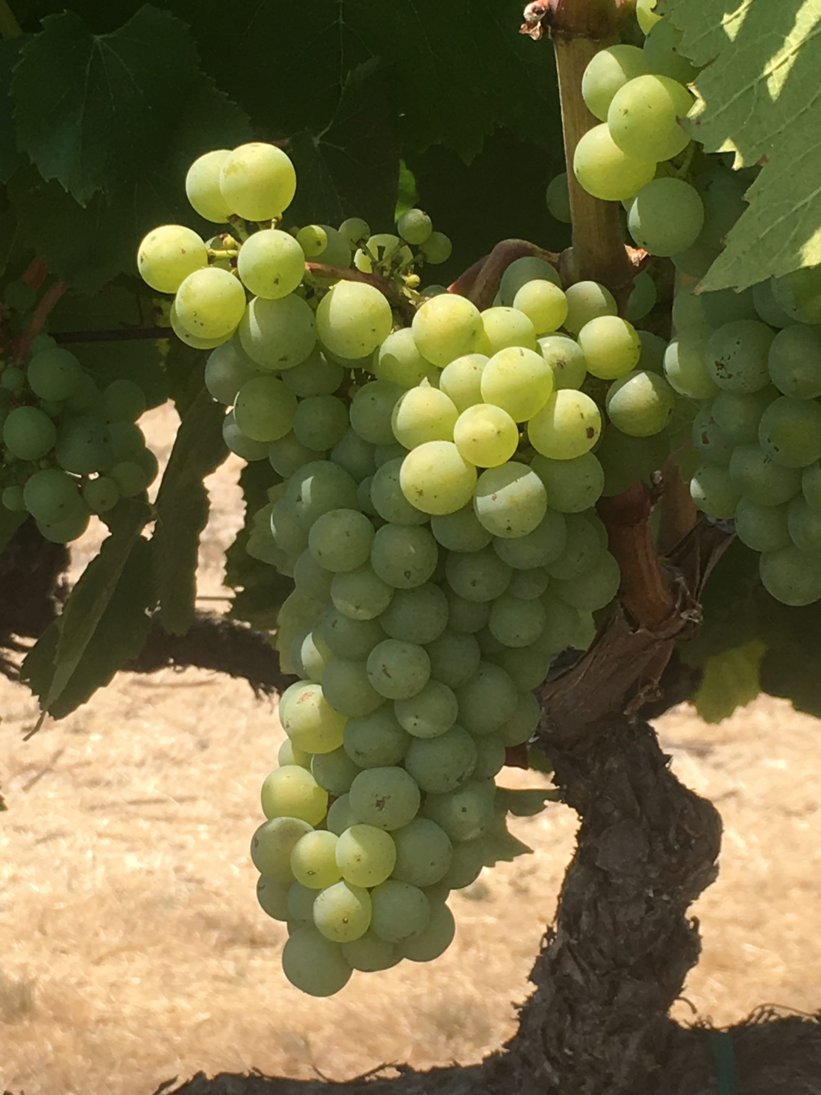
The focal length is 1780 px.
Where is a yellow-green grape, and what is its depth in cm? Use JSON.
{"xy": [611, 165], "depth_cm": 33.9}
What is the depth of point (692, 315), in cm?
35.5
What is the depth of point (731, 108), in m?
0.316
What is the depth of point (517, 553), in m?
0.372
